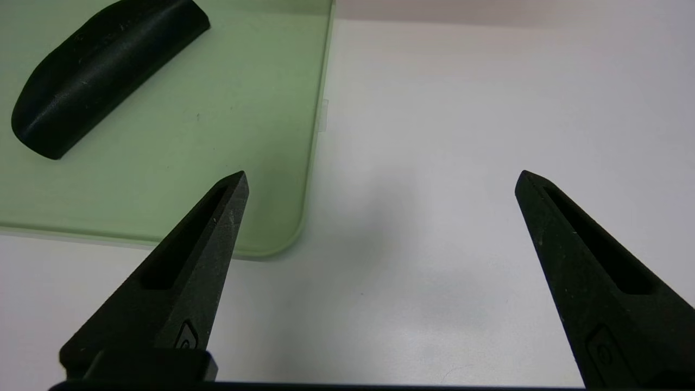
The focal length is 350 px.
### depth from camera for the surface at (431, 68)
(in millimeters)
311 millimeters

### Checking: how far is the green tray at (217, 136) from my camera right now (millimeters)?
300 millimeters

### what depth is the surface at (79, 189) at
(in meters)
0.293 meters

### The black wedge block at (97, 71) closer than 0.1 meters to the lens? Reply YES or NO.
NO

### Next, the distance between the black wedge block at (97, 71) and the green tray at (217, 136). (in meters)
0.103 meters

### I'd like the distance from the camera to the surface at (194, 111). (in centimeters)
30.8 centimeters

